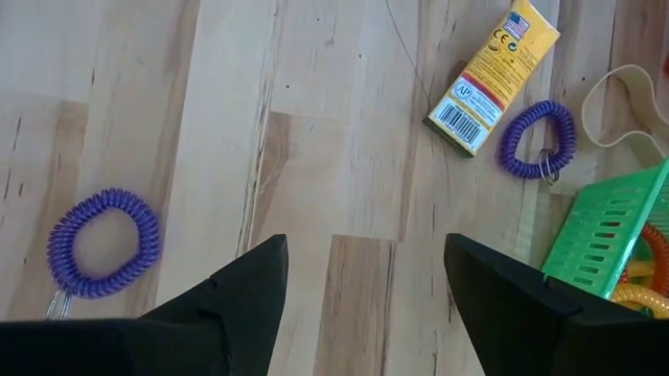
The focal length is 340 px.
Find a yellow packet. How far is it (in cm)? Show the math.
Pixel: (465, 115)
Edges: (472, 58), (518, 93)
Span in pixels = √((518 − 472)² + (93 − 58)²) = 58 px
True span ≈ 3.5 cm
Depth = focal length × true span ÷ span in pixels = 340 × 3.5 ÷ 58 = 20.5 cm
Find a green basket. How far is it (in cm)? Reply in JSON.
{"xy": [623, 202], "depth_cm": 18.4}
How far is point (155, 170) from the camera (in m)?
0.17
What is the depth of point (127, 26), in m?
0.17
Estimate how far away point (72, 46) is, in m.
0.17
